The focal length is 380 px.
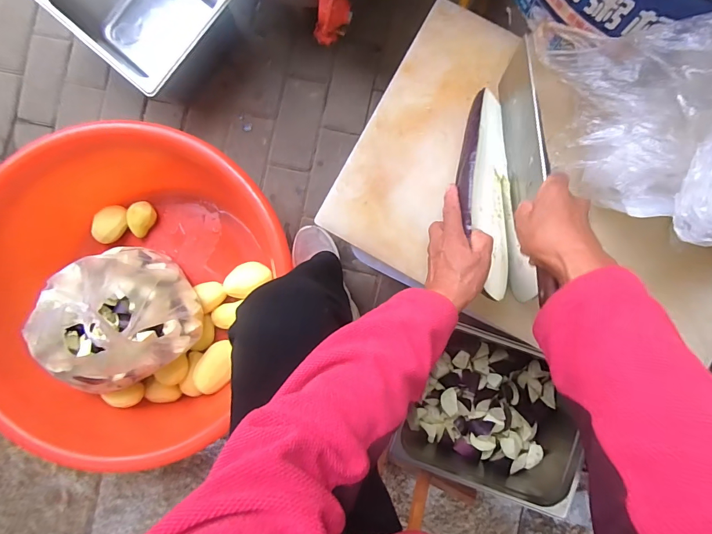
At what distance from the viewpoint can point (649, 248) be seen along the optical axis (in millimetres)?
507

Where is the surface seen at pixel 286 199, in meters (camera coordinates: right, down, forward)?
(-0.155, -0.149, 0.848)

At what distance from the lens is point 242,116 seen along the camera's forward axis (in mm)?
851

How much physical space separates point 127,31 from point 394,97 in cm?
74.1

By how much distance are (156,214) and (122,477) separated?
57.8 centimetres

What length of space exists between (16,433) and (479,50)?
85.0cm

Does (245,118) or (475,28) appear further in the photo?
(245,118)

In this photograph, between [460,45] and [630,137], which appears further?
[460,45]

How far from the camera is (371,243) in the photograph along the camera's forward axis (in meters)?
0.524

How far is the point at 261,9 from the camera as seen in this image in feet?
2.697

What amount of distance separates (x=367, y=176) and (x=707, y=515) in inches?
17.88

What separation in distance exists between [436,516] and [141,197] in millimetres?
924

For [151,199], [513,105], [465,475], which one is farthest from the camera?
[151,199]

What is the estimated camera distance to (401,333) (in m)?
0.365

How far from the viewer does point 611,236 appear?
515mm

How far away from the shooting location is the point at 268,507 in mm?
228

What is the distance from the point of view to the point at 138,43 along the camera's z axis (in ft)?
2.971

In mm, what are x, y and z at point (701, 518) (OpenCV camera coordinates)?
(189, 138, 205)

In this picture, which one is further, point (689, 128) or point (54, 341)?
point (54, 341)

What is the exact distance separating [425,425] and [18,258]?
836mm

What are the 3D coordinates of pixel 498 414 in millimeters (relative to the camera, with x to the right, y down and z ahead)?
(274, 285, 727)

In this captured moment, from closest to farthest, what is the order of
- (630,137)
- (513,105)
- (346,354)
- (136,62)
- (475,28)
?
(346,354), (630,137), (513,105), (475,28), (136,62)

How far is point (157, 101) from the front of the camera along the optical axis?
0.855m
